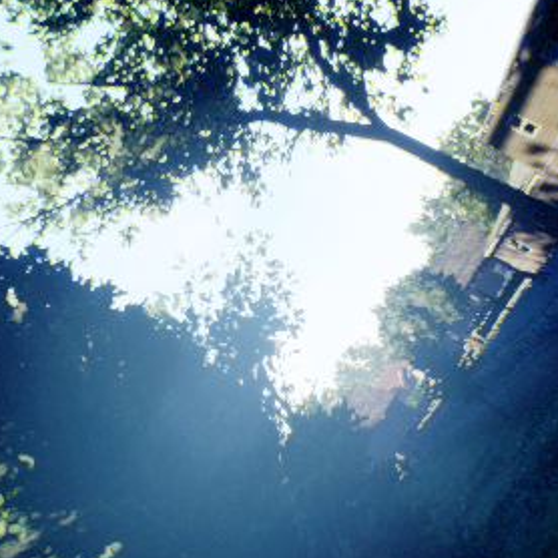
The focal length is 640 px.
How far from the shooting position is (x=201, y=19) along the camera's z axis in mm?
21954

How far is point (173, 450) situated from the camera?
46.2ft

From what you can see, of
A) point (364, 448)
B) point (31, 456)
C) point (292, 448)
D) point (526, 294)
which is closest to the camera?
point (31, 456)

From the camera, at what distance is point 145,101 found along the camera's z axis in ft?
98.6

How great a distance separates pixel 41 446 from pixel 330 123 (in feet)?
61.0

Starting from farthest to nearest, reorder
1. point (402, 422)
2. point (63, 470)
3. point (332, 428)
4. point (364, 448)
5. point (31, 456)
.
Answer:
point (402, 422) > point (364, 448) > point (332, 428) > point (63, 470) > point (31, 456)

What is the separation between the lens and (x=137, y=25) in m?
19.1

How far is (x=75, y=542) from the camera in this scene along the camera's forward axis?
13677 millimetres

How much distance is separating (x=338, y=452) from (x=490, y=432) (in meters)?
14.7

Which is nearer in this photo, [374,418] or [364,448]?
[364,448]

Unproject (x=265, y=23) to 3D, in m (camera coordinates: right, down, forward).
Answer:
(-0.43, -8.08, 21.17)

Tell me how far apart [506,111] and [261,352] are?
1987 cm

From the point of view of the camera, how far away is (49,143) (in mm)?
29234

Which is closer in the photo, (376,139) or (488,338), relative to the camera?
(376,139)

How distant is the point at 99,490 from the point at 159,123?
51.9 ft

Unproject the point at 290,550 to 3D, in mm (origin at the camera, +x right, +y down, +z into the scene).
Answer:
(223, 5737, 13081)

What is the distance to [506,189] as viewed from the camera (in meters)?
24.2

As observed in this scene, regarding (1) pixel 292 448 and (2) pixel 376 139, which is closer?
(2) pixel 376 139

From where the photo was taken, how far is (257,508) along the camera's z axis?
1287cm

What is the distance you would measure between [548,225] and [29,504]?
1972 centimetres

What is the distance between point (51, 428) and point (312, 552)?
22.1 ft

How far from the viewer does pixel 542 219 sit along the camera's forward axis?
23780 millimetres

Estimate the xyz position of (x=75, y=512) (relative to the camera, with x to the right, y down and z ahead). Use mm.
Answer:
(-3886, 4486, 11906)
